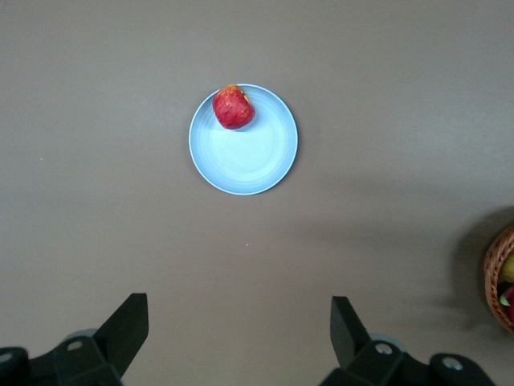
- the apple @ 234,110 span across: 61 millimeters.
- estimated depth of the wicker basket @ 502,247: 516 millimeters.
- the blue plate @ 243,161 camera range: 585 millimeters.
